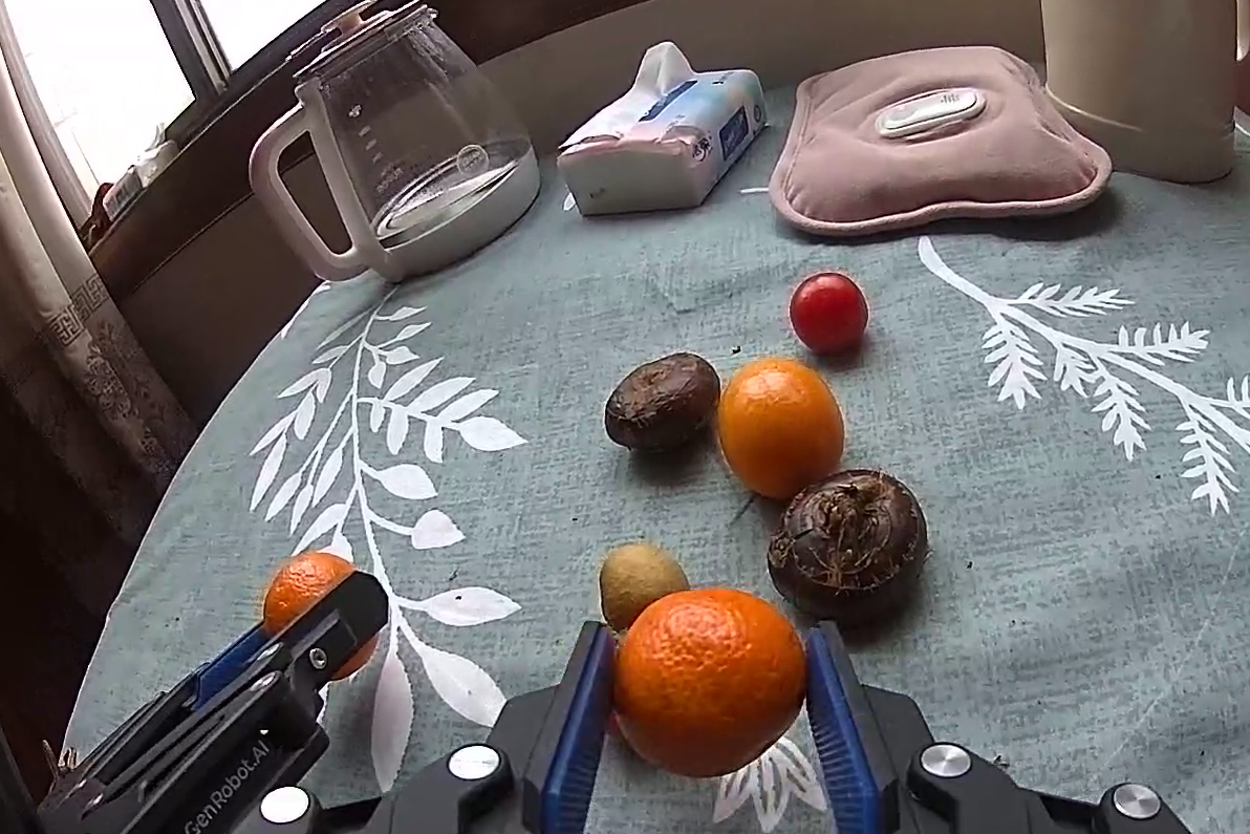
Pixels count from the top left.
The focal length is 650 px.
Q1. How wide is the cherry tomato at 827,309, for grasping purposes? Give it in millimetres.
A1. Roughly 30 millimeters.

